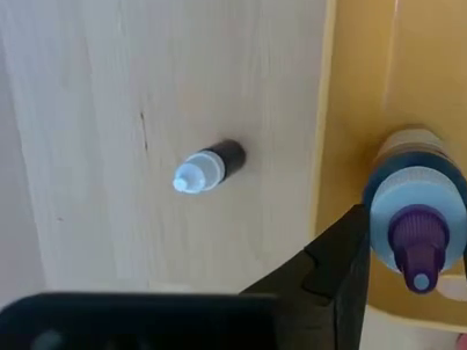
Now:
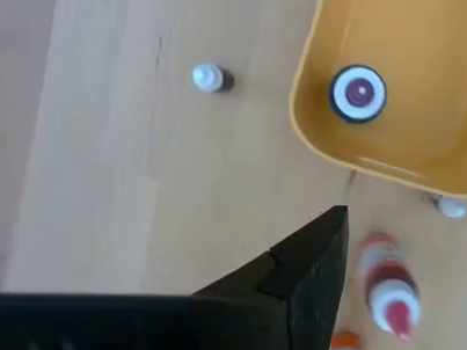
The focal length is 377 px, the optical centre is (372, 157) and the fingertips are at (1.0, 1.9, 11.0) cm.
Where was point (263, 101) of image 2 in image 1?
[289, 174]
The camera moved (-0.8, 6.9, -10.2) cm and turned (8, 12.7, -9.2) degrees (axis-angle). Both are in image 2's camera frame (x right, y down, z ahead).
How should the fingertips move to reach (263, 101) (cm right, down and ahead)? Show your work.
Match in image 1: (289, 174)
Lens distortion: small
With the camera's turn undone = (289, 174) rotated by (-8, -12.7, 9.2) degrees = (187, 209)
Disparity in y = 209 − 101 = 108 px
Pixels from centre = 209 − 157 = 52 px
Depth = (focal length × move down − pixels from centre × move ahead) / disparity = (377 × 6.9 − 52 × (-10.2)) / 108 = (2601.3 − (-530.4)) / 108 = 3131.7 / 108 = 29.0 cm
Right of the camera = (x − centre x) × depth / focal length = (263 − 372) × 29.0 / 377 = -8.4 cm
Down from the camera = (y − centre y) × depth / focal length = (101 − 157) × 29.0 / 377 = -4.3 cm
From the fingertips = (right, down, depth) − fingertips = (-8.4, -4.3, 29.0) − (1.0, 1.9, 11.0) = (-9.4, -6.2, 18.0) cm
Between the fingers? no
